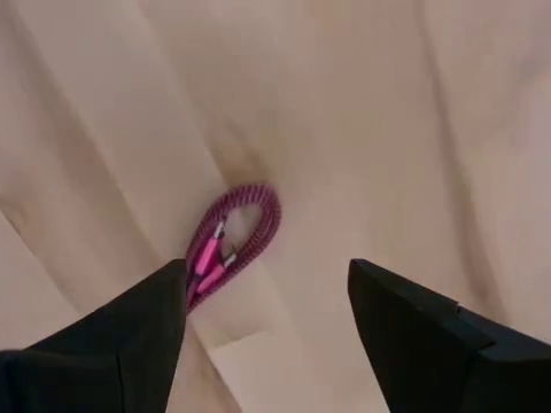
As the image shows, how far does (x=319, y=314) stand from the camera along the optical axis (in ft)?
0.598

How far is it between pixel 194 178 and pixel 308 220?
0.053 metres

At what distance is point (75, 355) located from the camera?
0.170ft

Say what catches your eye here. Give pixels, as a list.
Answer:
- maroon-red cable (235, 242)

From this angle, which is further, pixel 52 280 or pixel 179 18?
pixel 52 280

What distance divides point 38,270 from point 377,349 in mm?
148

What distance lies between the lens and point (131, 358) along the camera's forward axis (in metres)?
0.059

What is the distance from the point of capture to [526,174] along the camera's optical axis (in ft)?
0.554

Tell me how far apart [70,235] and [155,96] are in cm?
7.2

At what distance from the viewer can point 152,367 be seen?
6.9cm

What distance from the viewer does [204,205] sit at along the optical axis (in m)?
0.156

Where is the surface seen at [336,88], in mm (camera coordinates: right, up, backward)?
(23, 46, -146)

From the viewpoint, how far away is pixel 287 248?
6.60 inches

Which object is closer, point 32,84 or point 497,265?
point 32,84

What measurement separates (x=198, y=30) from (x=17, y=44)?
0.067m

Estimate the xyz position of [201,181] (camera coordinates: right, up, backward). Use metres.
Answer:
(-0.031, 0.010, -0.153)

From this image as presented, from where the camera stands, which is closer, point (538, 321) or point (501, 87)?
point (501, 87)

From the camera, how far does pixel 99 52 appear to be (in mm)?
131
